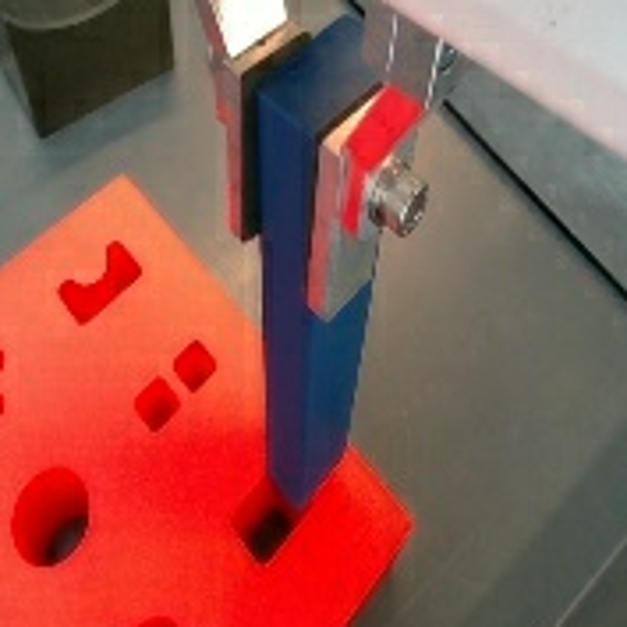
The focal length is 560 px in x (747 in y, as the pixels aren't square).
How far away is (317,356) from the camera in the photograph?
16.3 cm

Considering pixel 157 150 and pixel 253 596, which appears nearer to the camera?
pixel 253 596

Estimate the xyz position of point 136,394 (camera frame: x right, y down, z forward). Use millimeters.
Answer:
(-89, 30, 270)

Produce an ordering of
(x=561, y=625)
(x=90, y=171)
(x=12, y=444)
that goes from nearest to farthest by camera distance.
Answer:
(x=12, y=444) → (x=561, y=625) → (x=90, y=171)

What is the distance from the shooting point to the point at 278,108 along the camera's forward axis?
117 millimetres

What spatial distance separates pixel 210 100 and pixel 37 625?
322 millimetres

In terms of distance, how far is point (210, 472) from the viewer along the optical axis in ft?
0.84

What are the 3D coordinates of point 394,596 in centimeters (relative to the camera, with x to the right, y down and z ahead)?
(4.3, 11.2, 29.0)

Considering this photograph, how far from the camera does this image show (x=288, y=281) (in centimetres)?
14.8

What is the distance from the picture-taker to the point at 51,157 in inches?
15.86

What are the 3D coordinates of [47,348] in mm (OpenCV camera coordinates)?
(-138, 14, 276)

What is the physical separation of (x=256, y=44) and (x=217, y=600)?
17.9 cm

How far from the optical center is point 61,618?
22.0 cm

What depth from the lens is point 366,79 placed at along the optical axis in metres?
0.12

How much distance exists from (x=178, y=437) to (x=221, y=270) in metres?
0.13

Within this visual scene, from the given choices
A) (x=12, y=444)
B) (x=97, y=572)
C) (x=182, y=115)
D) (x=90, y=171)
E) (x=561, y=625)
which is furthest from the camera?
(x=182, y=115)

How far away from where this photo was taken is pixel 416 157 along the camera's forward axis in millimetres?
437

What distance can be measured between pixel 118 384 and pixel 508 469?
22.3 cm

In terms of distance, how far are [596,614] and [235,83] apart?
271 mm

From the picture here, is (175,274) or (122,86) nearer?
(175,274)

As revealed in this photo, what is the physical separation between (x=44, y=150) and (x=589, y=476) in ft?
1.33

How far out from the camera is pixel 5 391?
0.26 metres

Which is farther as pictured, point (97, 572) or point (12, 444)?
point (12, 444)
